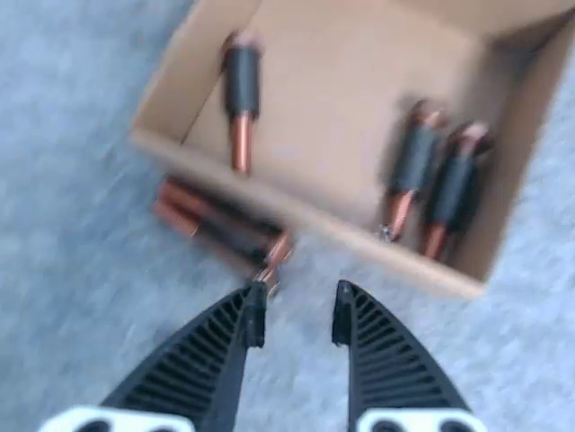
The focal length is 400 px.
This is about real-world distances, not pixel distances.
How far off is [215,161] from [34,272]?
104mm

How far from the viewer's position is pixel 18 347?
0.641 ft

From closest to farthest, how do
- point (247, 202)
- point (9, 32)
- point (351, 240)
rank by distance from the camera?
point (351, 240) < point (247, 202) < point (9, 32)

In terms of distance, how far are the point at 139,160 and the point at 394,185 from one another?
13.2cm

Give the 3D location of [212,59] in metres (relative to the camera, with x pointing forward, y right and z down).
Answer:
(0.204, -0.043, -0.079)

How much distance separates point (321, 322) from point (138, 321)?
0.09m

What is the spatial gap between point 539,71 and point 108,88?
22.1cm

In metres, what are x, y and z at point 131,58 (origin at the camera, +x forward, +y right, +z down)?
(0.224, -0.091, -0.086)

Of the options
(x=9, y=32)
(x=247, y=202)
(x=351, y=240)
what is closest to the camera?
(x=351, y=240)

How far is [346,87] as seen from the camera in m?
0.22

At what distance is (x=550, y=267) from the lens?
0.21 metres

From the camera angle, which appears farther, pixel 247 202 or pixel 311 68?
pixel 311 68

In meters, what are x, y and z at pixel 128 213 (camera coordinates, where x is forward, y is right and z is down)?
(0.208, -0.087, -0.001)

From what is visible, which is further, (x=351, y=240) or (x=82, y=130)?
(x=82, y=130)

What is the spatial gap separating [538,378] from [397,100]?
0.514ft

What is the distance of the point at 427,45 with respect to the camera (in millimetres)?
226

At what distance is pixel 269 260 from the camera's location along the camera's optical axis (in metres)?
0.19

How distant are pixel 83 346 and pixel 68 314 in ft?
0.06

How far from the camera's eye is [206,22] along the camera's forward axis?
184 millimetres

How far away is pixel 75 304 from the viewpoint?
20.0 cm

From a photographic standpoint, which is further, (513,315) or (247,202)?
(513,315)

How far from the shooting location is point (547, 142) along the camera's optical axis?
219 mm

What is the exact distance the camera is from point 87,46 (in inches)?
8.83
